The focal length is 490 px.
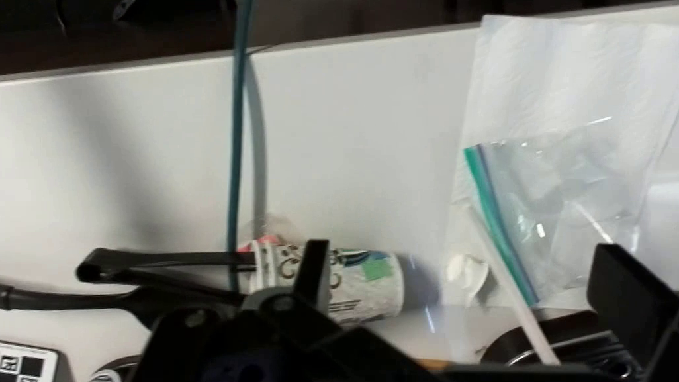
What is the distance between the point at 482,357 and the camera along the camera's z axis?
20.46 inches

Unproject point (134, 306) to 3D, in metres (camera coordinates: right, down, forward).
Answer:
(-0.189, 0.107, 0.457)

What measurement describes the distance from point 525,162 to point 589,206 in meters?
0.081

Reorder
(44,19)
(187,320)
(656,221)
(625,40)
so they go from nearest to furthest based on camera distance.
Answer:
(187,320) → (625,40) → (656,221) → (44,19)

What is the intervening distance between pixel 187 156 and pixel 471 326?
330 mm

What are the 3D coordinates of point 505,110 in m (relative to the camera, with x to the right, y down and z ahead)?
(0.139, -0.067, 0.401)

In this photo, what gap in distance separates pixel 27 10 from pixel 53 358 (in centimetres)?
98.9

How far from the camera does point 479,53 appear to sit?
38.3cm

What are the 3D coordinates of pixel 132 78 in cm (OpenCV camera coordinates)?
(-15.8, -8.6, 38.6)

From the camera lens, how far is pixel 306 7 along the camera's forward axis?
117.2 centimetres

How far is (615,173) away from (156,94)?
39.8 cm

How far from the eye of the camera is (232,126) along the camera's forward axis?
39.0 centimetres

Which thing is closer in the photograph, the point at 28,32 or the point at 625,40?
the point at 625,40

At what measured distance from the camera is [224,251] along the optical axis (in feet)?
1.493

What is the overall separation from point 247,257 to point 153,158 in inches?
4.44

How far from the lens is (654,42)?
1.246 feet

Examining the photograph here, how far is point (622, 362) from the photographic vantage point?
477 millimetres

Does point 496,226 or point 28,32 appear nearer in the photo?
point 496,226

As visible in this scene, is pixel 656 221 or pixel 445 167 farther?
pixel 656 221

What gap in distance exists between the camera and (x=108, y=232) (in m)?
0.443

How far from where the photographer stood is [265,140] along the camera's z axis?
1.349 ft

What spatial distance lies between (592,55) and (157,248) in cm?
40.9

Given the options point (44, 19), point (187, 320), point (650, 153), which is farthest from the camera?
point (44, 19)
